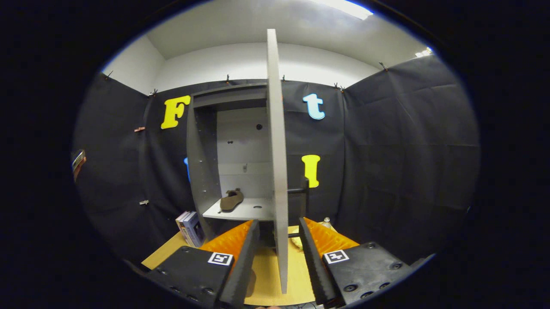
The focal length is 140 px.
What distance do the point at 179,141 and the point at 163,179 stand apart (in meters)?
0.35

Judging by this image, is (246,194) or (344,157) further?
(344,157)

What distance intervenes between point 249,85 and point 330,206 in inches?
44.84

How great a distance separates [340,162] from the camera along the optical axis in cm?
106.2

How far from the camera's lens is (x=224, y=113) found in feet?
2.52

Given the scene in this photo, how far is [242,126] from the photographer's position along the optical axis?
2.550 feet

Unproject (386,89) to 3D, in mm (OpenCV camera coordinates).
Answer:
(685, -510, 575)

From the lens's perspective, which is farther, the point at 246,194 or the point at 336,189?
the point at 336,189

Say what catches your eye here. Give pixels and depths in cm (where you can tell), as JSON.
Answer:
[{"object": "shoe cabinet", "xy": [202, 150], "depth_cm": 59.7}, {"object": "shelf", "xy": [245, 211], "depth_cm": 59.5}, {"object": "open cabinet door", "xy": [277, 171]}, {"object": "brown shoe", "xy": [232, 200], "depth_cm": 59.1}]

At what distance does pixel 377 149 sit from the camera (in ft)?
2.54

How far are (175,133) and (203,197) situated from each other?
660 mm

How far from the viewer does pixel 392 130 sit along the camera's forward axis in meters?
0.63

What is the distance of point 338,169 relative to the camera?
1063mm

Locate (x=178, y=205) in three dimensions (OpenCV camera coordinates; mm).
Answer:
(-764, 399, 830)

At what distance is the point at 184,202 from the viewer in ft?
2.78

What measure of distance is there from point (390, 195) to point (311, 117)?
86.6 cm

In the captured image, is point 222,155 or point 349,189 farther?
point 349,189

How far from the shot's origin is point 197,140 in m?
0.55
